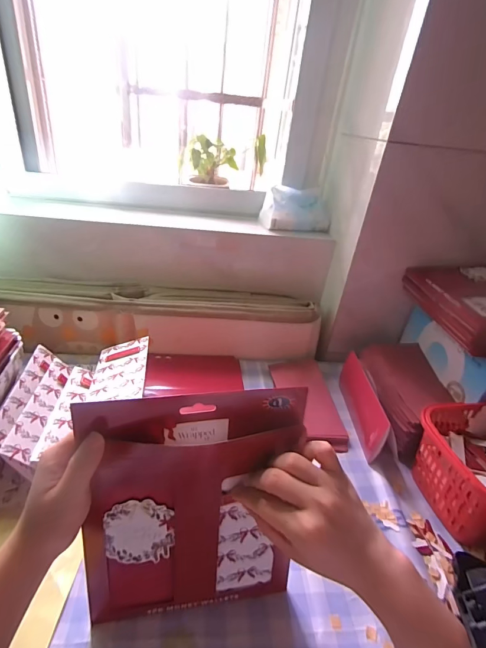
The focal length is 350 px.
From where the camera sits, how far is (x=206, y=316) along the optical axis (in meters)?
0.637

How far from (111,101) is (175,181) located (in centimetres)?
24.6

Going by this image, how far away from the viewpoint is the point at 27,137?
681mm

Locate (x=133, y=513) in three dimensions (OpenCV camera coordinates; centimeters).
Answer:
(-9.1, 15.6, 28.4)

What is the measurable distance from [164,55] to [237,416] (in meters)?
0.984

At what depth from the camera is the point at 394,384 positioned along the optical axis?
57.3cm

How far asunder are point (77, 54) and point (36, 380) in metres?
0.795

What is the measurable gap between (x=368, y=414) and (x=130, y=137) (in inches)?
35.58

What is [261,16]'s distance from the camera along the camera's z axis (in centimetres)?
85.1

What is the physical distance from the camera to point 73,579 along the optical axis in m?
0.351

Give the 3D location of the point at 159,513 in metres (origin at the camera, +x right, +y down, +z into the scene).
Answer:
(-0.071, 0.159, 0.291)

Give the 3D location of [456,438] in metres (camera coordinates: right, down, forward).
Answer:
(0.288, 0.154, 0.487)

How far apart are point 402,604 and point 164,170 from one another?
3.257 feet

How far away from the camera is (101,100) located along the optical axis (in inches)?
33.38

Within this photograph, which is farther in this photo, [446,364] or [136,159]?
[136,159]

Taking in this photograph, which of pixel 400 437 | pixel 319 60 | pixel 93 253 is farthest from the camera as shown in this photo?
pixel 93 253

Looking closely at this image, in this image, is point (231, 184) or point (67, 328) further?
point (231, 184)

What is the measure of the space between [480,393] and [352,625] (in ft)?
1.167

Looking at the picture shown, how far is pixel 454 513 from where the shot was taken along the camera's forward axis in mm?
436

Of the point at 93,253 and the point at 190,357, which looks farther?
the point at 93,253

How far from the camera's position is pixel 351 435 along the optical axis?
56.9 cm

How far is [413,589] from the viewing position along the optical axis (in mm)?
267

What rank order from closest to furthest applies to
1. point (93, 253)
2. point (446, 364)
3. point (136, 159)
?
point (446, 364) → point (93, 253) → point (136, 159)
